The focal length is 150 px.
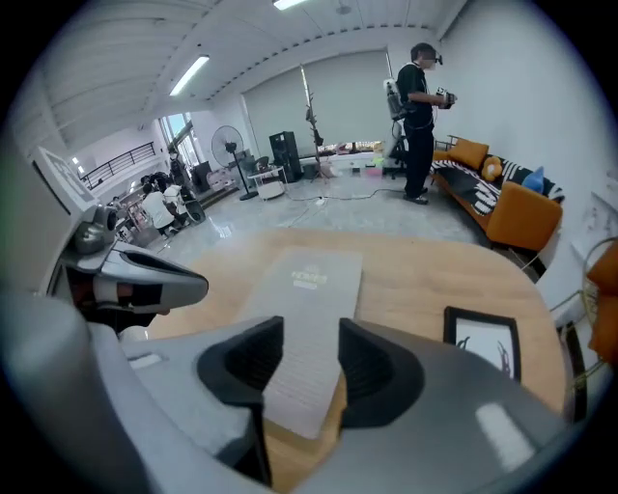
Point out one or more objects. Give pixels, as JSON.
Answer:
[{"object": "book", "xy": [312, 288]}]

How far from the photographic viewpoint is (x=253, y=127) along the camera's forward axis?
3.28 m

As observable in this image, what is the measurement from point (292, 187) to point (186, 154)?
5.70m

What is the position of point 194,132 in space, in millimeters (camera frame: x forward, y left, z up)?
(3684, 4192, 4214)

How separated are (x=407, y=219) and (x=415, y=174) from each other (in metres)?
0.58

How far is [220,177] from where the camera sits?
3713mm

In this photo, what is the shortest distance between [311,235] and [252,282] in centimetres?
20.2

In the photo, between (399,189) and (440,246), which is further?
(399,189)

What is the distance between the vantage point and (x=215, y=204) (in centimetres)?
337.2

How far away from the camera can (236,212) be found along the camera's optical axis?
90.90 inches

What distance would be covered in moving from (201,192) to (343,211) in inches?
183.71

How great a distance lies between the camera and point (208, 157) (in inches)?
168.03

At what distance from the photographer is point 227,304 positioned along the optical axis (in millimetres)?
282

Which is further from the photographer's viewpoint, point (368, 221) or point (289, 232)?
point (368, 221)

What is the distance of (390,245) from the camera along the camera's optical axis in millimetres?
324

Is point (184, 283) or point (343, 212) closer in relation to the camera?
point (184, 283)

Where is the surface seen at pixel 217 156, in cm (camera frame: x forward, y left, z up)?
(226.0, 174.3, 173.5)

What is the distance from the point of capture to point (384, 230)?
115.8 cm
